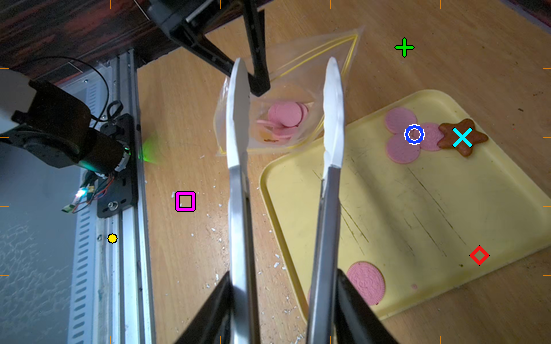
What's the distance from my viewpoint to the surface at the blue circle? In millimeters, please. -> 279
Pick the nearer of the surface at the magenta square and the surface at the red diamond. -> surface at the red diamond
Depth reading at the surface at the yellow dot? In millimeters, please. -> 321
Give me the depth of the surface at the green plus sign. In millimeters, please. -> 338
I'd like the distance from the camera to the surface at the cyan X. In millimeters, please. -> 251
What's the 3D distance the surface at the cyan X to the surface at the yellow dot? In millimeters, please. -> 543
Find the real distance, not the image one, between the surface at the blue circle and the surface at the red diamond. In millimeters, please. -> 155
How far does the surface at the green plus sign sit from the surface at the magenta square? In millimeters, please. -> 451
